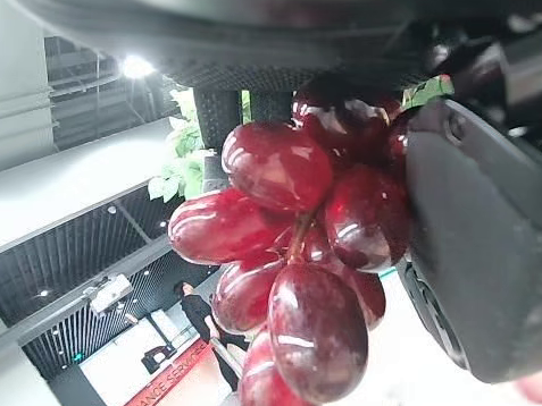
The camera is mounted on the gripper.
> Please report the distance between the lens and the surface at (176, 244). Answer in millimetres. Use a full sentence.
The camera sees the surface at (176, 244) at a depth of 93mm.
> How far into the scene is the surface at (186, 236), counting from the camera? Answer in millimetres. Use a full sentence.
The estimated depth of the surface at (186, 236) from the camera is 91mm.
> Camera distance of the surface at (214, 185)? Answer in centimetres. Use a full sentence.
From the lens, the surface at (214, 185) is about 12.3cm away.
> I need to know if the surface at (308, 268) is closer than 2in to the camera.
No
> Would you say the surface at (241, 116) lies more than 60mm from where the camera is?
Yes
